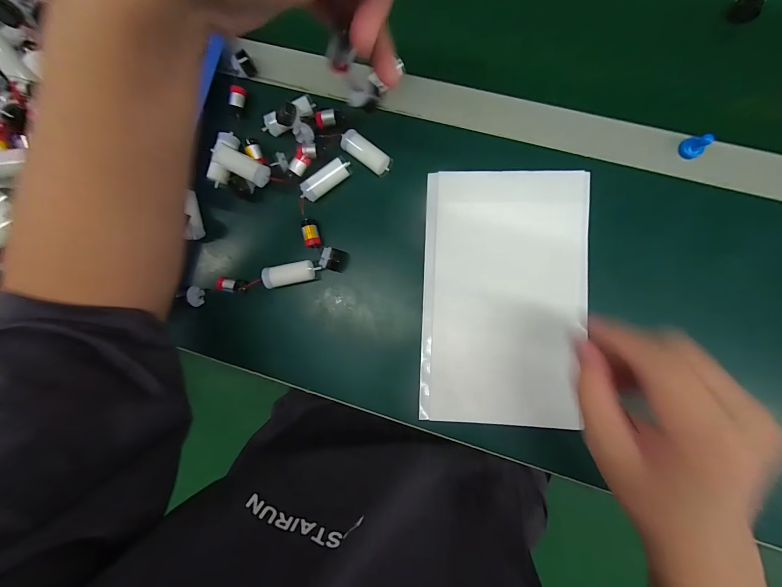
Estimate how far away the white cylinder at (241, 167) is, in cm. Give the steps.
Edge pixels: (212, 149), (269, 180)
Physical size ≈ 6.5 cm
Apparent size = sqrt((269 - 212)^2 + (180 - 149)^2) = 65 px
Focal length ≈ 340 px
Distance from the camera = focal length * physical size / apparent size = 340 * 6.5 / 65 = 34.0 cm
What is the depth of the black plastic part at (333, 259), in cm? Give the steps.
Edge pixels: (320, 256), (347, 263)
Physical size ≈ 2.8 cm
Apparent size = sqrt((347 - 320)^2 + (263 - 256)^2) = 28 px
Distance from the camera = focal length * physical size / apparent size = 340 * 2.8 / 28 = 34.0 cm
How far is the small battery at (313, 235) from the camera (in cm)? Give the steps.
Edge pixels: (308, 219), (314, 248)
Physical size ≈ 3.0 cm
Apparent size = sqrt((314 - 308)^2 + (248 - 219)^2) = 30 px
Distance from the camera = focal length * physical size / apparent size = 340 * 3.0 / 30 = 34.0 cm
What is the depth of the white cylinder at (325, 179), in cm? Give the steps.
Edge pixels: (301, 197), (349, 162)
Physical size ≈ 5.9 cm
Apparent size = sqrt((349 - 301)^2 + (197 - 162)^2) = 59 px
Distance from the camera = focal length * physical size / apparent size = 340 * 5.9 / 59 = 34.0 cm
